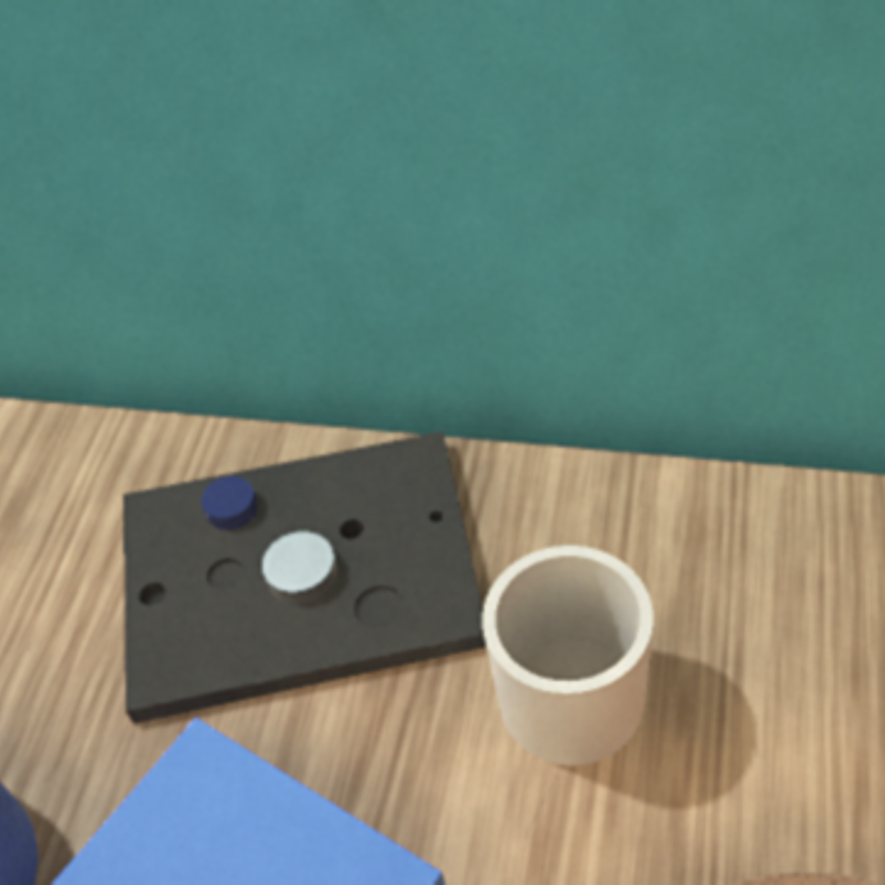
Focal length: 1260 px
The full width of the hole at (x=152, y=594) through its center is 1.3cm.
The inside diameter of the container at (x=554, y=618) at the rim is 5.9cm.
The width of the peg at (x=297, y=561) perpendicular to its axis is 3.3cm.
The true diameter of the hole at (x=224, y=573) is 1.7cm.
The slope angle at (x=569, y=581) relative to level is 89 degrees.
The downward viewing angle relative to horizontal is 50 degrees.
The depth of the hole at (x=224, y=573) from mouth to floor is 0.3cm.
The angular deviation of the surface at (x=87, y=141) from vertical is 0 degrees.
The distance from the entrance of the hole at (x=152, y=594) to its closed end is 0.7cm.
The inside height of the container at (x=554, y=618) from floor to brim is 6.7cm.
